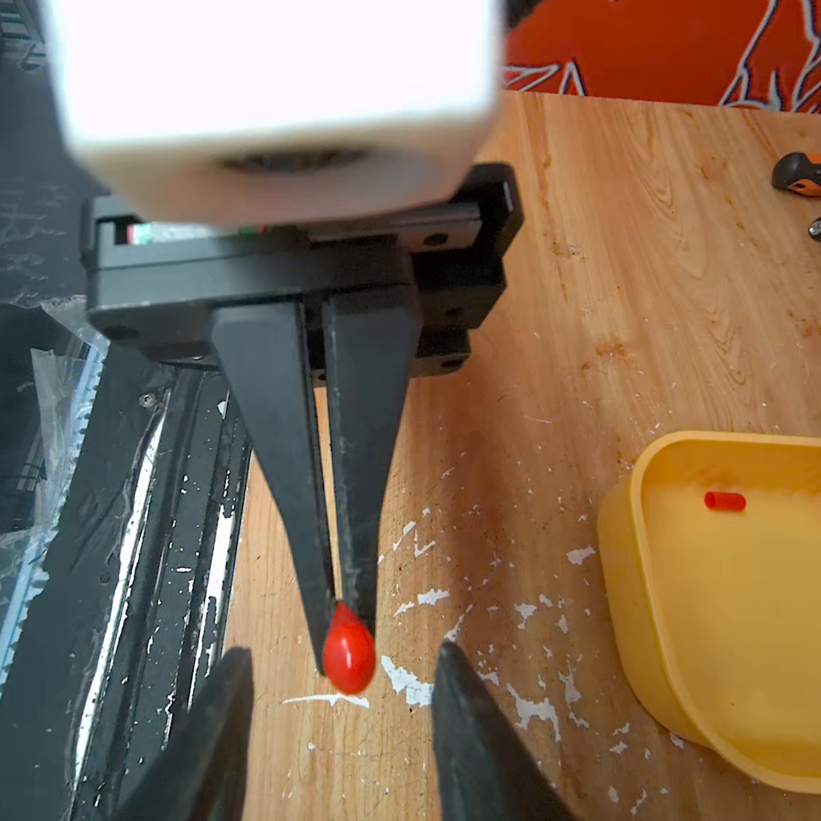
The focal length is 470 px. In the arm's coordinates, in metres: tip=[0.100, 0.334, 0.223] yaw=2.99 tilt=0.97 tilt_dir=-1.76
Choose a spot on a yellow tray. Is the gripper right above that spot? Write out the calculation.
Yellow tray: pixel (624, 517)
Where the gripper would land: (346, 670)
Gap right in the picture ≈ 0.170 m
Gap up in the picture ≈ 0.078 m
Picture right, in the arm's axes = (cos(yaw), sin(yaw)) = (cos(2.99), sin(2.99)) = (-0.989, 0.151)
Picture up, in the arm's axes = (-sin(yaw), cos(yaw)) = (-0.151, -0.989)
Move = gap right × picture right + gap up × picture up = 0.170 × (-0.989, 0.151) + 0.078 × (-0.151, -0.989) = (-0.180, -0.051) m
New position = tip + move = (0.100, 0.334) + (-0.180, -0.051) = (-0.080, 0.283) m
Distance to move = √((-0.180)² + (-0.051)²) = 0.187 m
Lined up (within 0.02 m)? 0.187 ≥ 0.02, so no
